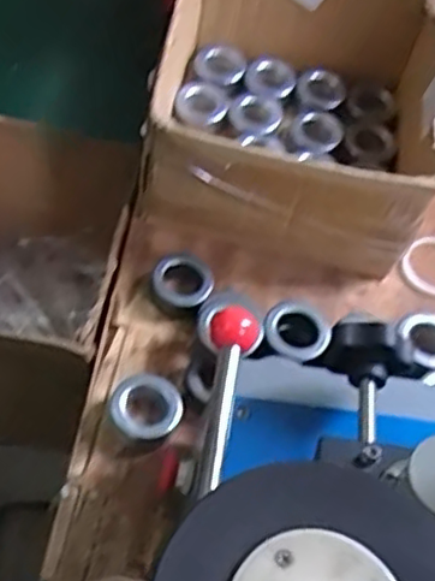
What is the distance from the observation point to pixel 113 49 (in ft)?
6.888

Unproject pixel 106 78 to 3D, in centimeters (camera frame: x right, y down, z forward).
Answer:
(-32.1, -61.1, 212.5)

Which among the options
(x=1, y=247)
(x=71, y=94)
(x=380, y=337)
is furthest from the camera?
(x=71, y=94)

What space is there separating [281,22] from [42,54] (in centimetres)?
137.4

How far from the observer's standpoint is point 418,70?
931 millimetres

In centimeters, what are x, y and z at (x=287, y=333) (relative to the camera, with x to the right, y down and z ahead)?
(7.3, 4.5, 79.8)

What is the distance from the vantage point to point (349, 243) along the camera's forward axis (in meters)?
0.838

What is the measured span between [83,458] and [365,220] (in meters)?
0.379

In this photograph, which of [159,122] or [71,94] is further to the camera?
[71,94]

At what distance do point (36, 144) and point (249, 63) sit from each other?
0.992ft

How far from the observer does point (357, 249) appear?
847 millimetres

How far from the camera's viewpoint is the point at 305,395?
0.592 metres

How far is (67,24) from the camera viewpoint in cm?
214.1

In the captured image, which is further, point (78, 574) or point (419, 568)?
point (78, 574)

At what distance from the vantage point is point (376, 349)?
54.2 cm

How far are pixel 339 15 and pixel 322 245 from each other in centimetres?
31.8

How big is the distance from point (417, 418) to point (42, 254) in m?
0.697

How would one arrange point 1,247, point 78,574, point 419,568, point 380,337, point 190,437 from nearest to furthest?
point 419,568 < point 380,337 < point 78,574 < point 190,437 < point 1,247

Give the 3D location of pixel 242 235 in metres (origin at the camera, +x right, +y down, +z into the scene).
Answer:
(0.028, -0.065, 0.875)

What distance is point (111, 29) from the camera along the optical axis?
2.080 m

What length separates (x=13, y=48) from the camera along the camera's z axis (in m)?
2.156

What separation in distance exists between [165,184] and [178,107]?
190mm

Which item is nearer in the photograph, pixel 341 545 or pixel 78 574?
pixel 341 545
